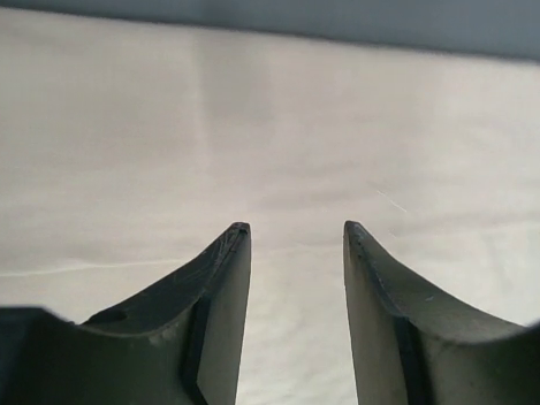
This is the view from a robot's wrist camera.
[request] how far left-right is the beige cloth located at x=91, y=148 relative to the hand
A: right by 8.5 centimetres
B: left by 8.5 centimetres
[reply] B
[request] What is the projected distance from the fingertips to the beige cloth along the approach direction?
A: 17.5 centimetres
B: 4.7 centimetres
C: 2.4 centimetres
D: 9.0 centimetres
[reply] B
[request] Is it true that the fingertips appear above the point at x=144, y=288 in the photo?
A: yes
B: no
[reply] A
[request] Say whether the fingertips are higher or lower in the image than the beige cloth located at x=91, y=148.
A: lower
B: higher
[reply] A
